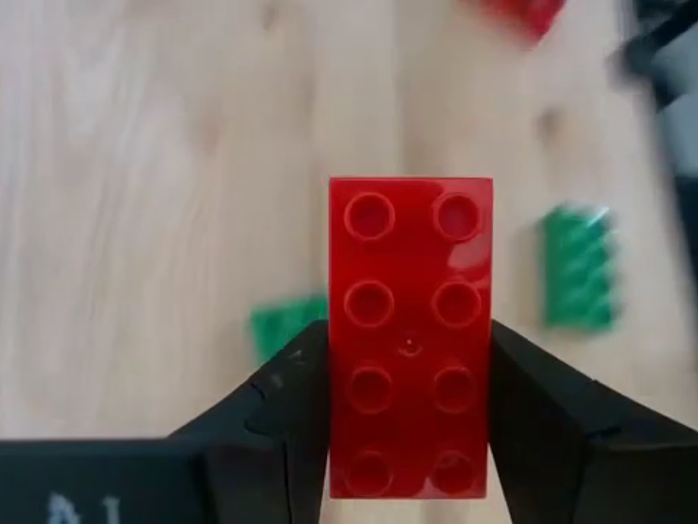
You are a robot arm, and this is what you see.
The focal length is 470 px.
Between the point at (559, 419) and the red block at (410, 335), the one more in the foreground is the point at (559, 419).
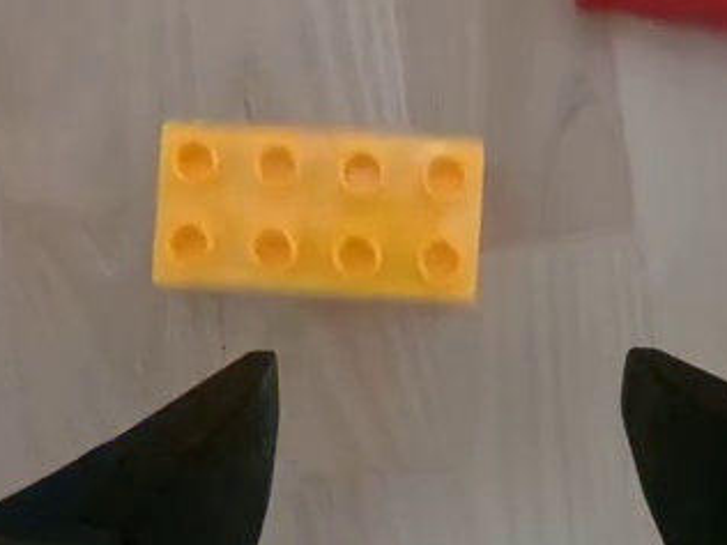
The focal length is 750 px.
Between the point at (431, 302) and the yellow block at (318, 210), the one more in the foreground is the yellow block at (318, 210).
